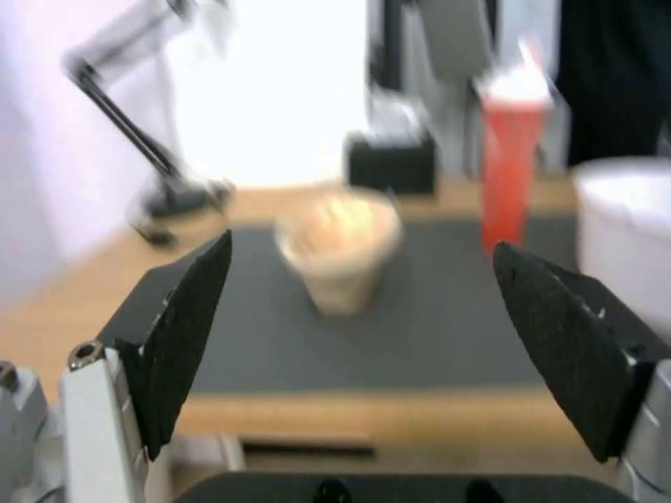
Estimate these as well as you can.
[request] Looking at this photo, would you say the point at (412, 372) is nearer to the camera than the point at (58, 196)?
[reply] yes
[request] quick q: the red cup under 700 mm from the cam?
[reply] yes
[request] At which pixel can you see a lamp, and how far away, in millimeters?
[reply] (133, 140), 751 mm
